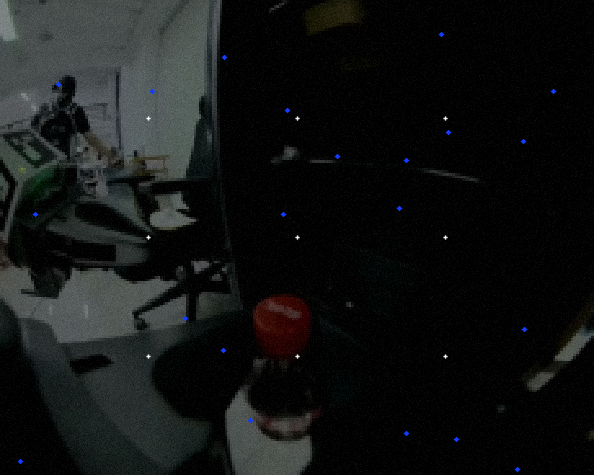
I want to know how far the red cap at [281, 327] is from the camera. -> roughly 0.082 meters
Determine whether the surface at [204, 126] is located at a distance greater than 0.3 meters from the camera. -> yes
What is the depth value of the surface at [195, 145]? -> roughly 0.840 meters
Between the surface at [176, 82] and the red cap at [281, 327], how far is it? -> roughly 2.255 meters
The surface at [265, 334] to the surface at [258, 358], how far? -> roughly 0.024 meters
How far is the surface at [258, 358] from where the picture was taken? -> roughly 0.088 meters
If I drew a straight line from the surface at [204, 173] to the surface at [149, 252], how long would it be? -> roughly 0.789 meters
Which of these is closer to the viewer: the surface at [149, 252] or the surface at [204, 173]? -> the surface at [149, 252]
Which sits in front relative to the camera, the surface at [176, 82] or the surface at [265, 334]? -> the surface at [265, 334]
